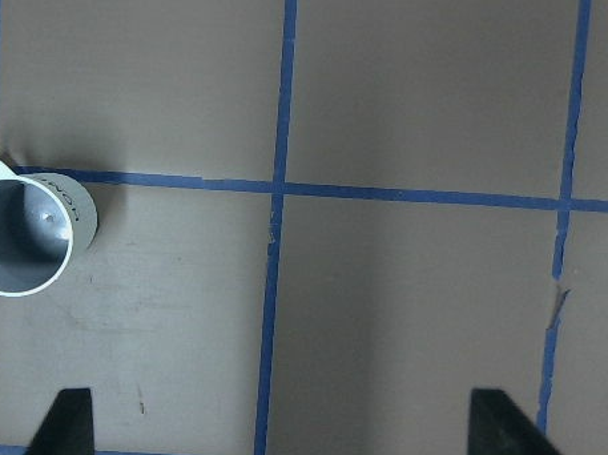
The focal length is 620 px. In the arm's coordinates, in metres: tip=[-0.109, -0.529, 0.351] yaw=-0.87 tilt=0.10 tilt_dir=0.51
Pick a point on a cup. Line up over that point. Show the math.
Cup: at (19, 226)
Spot straight below the gripper: (239, 242)
Error right in the image: about -0.185 m
Error up in the image: about 0.018 m
Image right, in the arm's axes = (cos(yaw), sin(yaw)) = (cos(-0.87), sin(-0.87)) = (0.645, -0.764)
Image up, in the arm's axes = (-sin(yaw), cos(yaw)) = (0.764, 0.645)
Move = error right * image right + error up * image up = -0.185 * (0.645, -0.764) + 0.018 * (0.764, 0.645) = (-0.106, 0.153) m
Target = tip + move = (-0.109, -0.529) + (-0.106, 0.153) = (-0.215, -0.376) m
Distance to move = sqrt((-0.106)^2 + 0.153^2) = 0.186 m
Already lined up (within 0.02 m)? 0.186 >= 0.02, so no
